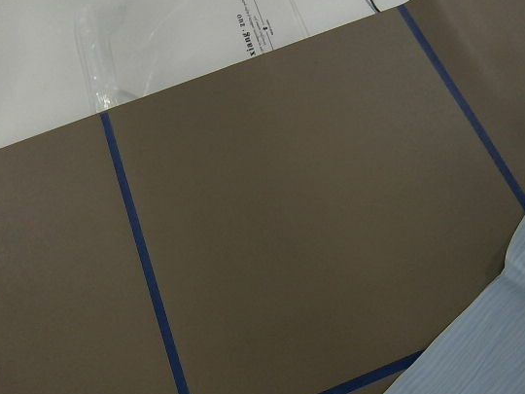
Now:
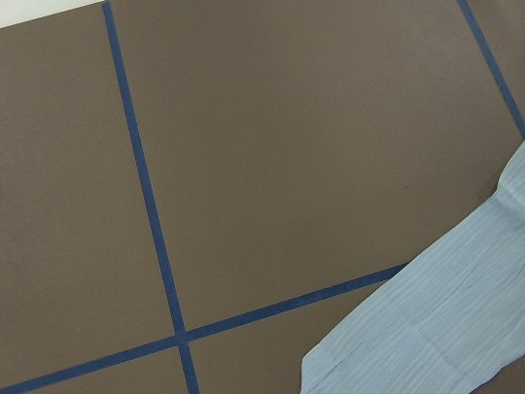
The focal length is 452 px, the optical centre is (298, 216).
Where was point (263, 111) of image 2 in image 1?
[265, 205]
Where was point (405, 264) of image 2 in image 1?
[420, 352]
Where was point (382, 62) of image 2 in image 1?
[376, 146]
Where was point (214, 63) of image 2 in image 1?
[213, 162]
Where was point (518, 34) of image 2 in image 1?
[507, 106]
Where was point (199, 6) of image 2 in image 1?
[195, 107]
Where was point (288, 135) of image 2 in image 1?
[291, 227]
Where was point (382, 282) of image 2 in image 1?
[399, 373]
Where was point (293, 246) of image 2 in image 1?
[305, 342]
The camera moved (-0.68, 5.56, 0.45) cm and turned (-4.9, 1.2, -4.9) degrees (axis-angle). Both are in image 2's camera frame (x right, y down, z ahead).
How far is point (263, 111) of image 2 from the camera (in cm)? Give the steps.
In image 1: (265, 205)
Lens distortion: small
Without the rotation = (265, 205) rotated by (4.9, -1.2, 4.9) degrees = (258, 163)
Parallax in y = 163 - 111 = 52 px
Pixels from centre = 163 - 216 = -53 px
Depth = (focal length * move down - pixels from centre * move ahead) / parallax = (452 * 5.56 - (-53) * 0.45) / 52 = (2513.12 - (-23.85)) / 52 = 2536.97 / 52 = 48.8 cm
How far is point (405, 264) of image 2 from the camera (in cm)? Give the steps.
In image 1: (420, 352)
Lens distortion: small
Without the rotation = (420, 352) rotated by (4.9, -1.2, 4.9) degrees = (397, 319)
Parallax in y = 319 - 264 = 55 px
Pixels from centre = 319 - 216 = 103 px
Depth = (focal length * move down - pixels from centre * move ahead) / parallax = (452 * 5.56 - 103 * 0.45) / 55 = (2513.12 - 46.35) / 55 = 2466.77 / 55 = 44.9 cm
